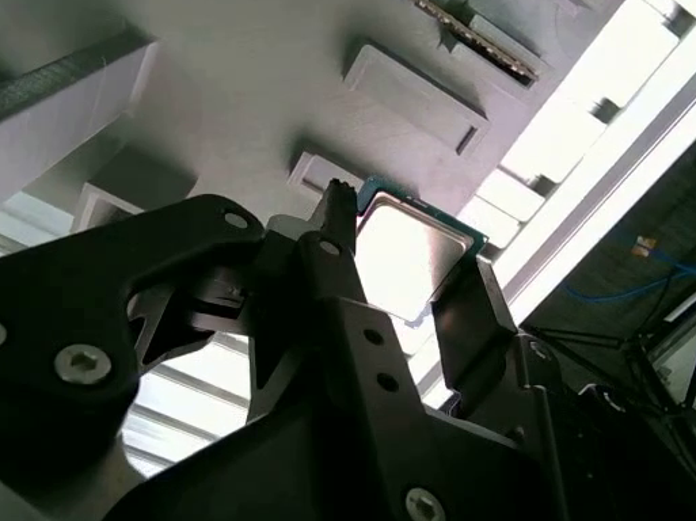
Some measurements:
Compared with the spot at [153, 152], is the spot at [106, 269] closer to the camera?
yep
At what distance from the camera does the spot at [368, 415] appear? Tell me briefly.
7.3 cm from the camera.
Which has the larger depth value, the spot at [319, 480] or the spot at [296, 76]? Answer in a sentence.
The spot at [296, 76] is farther.
Which has more distance from the camera: the spot at [513, 411] or the spot at [589, 99]? Answer in a sentence.
The more distant is the spot at [589, 99].
